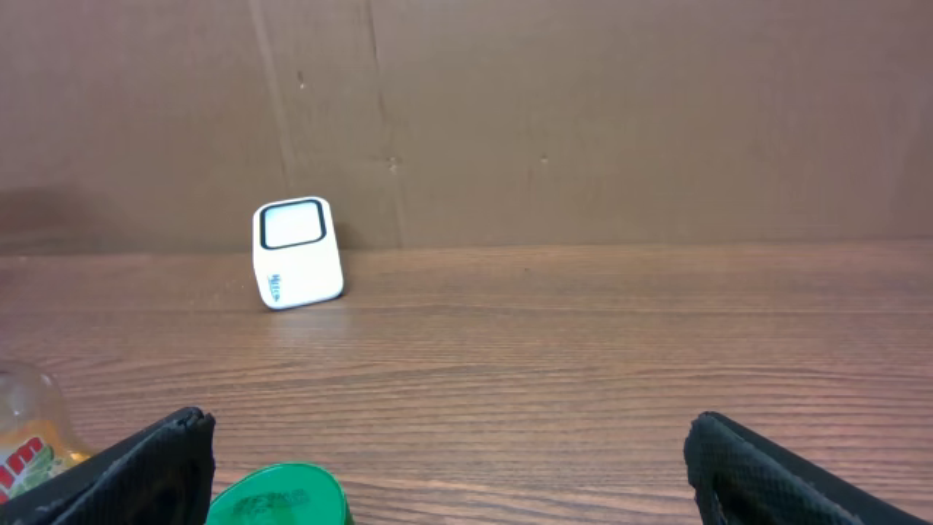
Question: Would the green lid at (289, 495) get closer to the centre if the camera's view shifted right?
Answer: no

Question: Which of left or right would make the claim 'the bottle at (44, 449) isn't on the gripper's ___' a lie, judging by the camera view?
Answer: left

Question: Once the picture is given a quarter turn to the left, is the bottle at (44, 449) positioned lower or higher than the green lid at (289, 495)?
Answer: lower

